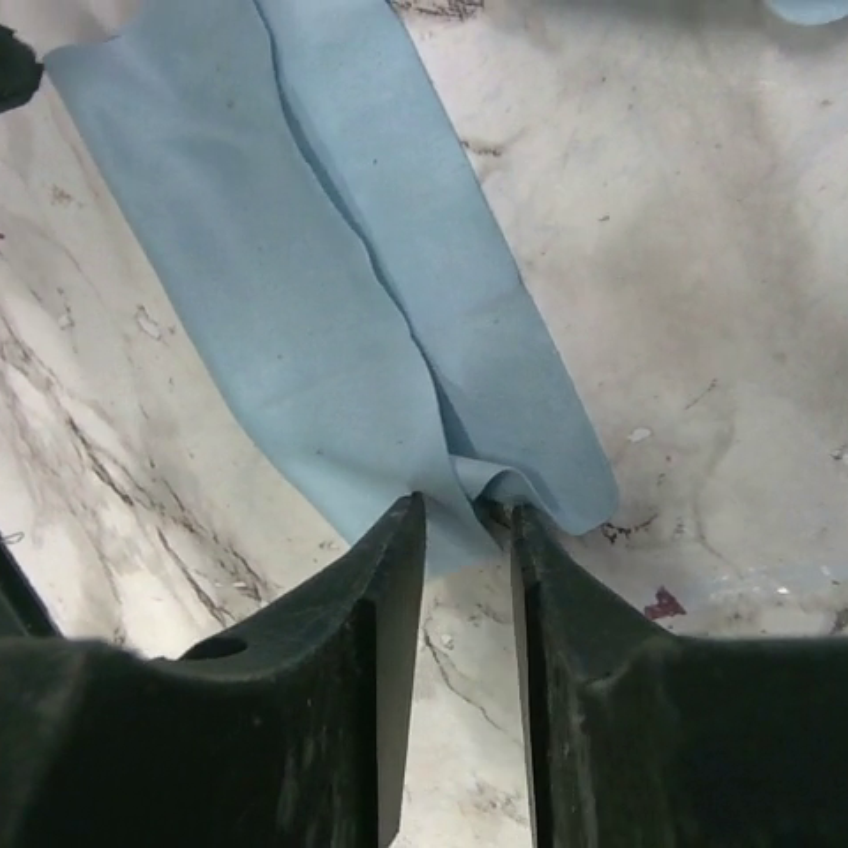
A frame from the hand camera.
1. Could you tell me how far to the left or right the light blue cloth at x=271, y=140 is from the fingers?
I'd say 4 cm to the left.
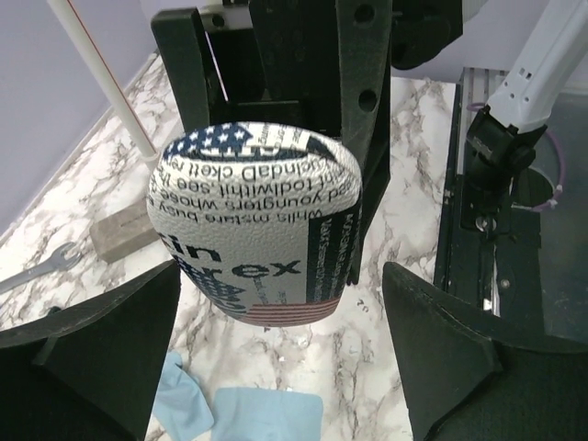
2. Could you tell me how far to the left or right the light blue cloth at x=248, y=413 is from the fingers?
I'd say 5 cm to the left.
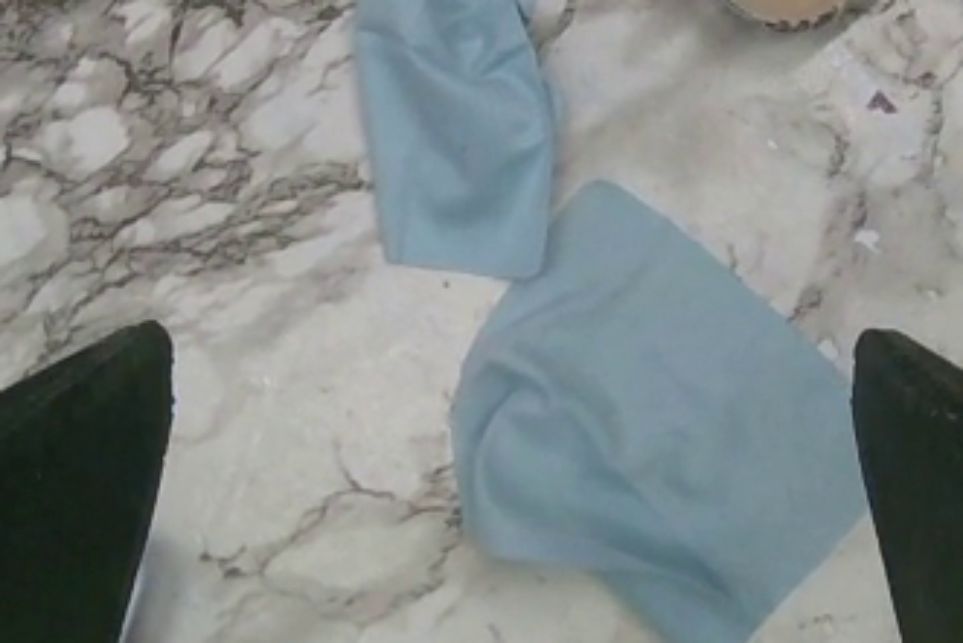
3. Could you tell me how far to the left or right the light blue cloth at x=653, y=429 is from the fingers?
I'd say 4 cm to the right.
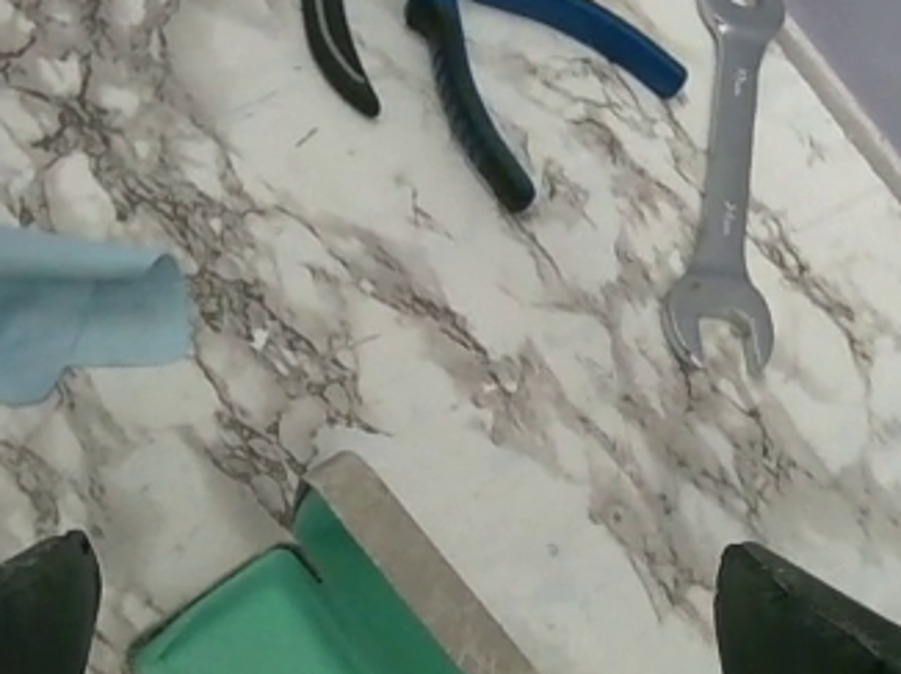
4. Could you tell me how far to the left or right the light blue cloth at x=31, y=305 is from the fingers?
I'd say 13 cm to the left.
